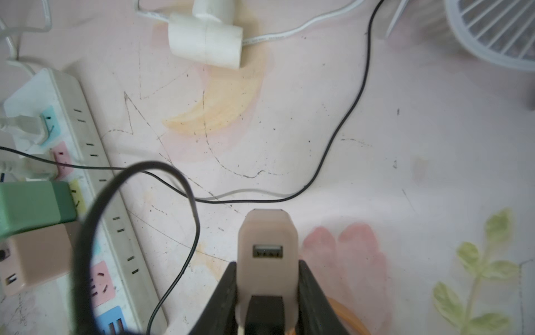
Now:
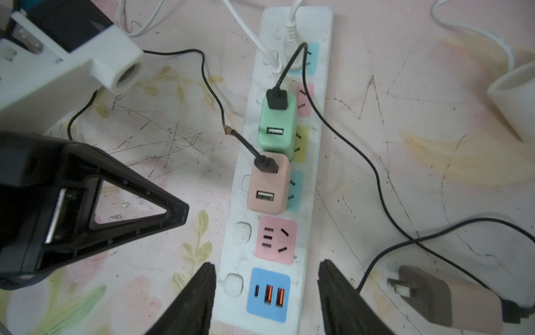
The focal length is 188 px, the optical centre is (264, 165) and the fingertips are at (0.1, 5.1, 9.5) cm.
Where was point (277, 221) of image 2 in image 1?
[93, 269]
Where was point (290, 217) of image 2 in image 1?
[98, 259]
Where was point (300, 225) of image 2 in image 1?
[106, 260]
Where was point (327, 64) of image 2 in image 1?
[68, 115]
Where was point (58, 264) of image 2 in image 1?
out of view
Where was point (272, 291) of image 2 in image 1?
[113, 326]
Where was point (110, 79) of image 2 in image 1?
out of view
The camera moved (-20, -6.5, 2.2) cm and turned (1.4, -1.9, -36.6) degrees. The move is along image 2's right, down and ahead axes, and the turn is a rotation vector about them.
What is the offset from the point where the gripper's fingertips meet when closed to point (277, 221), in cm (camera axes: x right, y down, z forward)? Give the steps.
In image 1: (93, 269)
Lens distortion: small
With the camera's turn undone = (93, 269) rotated by (-1.4, 1.9, 36.6) degrees = (74, 153)
Shift in x = 74 - 277 = -203 px
Pixels from centre = 74 - 264 = -190 px
Depth = (focal length * move right - pixels from centre * move ahead) / shift = (188 * (-20) - (-190) * 2.2) / (-203) = (-3760 - (-418)) / (-203) = -3342 / (-203) = 16.5 cm
Right of the camera ~ 1.1 cm
Down from the camera ~ 4.6 cm
From the fingertips = (right, down, depth) - fingertips = (1.1, 4.6, 16.5) - (0.1, 5.1, 9.5) = (1.0, -0.5, 7.0) cm
Between the fingers? no
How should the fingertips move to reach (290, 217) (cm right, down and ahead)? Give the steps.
In image 1: (98, 259)
Lens distortion: small
With the camera's turn undone = (98, 259) rotated by (-1.4, 1.9, 36.6) degrees = (84, 148)
Shift in x = 84 - 290 = -206 px
Pixels from centre = 84 - 264 = -180 px
Depth = (focal length * move right - pixels from centre * move ahead) / shift = (188 * (-20) - (-180) * 2.2) / (-206) = (-3760 - (-396)) / (-206) = -3364 / (-206) = 16.3 cm
Right of the camera ~ 2.2 cm
Down from the camera ~ 4.2 cm
From the fingertips = (right, down, depth) - fingertips = (2.2, 4.2, 16.3) - (0.1, 5.1, 9.5) = (2.1, -0.9, 6.8) cm
Between the fingers? no
